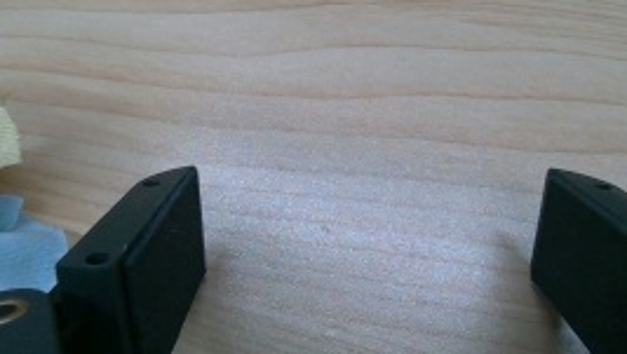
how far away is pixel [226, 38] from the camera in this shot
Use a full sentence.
Looking through the camera, pixel [226, 38] is about 136 mm away.
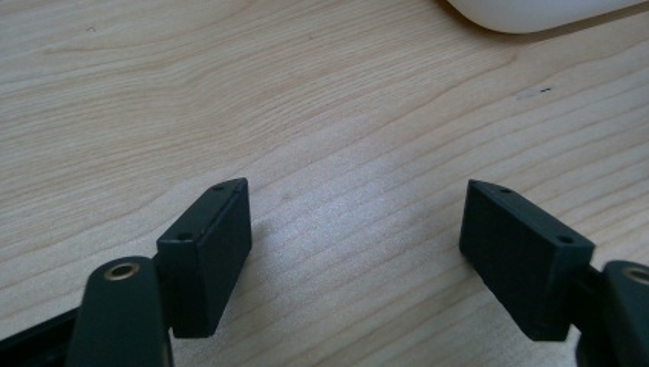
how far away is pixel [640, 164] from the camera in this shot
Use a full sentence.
Looking through the camera, pixel [640, 164] is about 122 mm away.
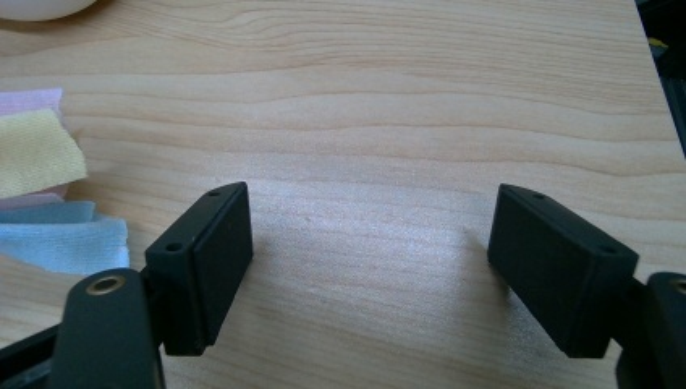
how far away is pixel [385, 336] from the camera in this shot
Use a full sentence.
Looking through the camera, pixel [385, 336] is about 94 mm away.
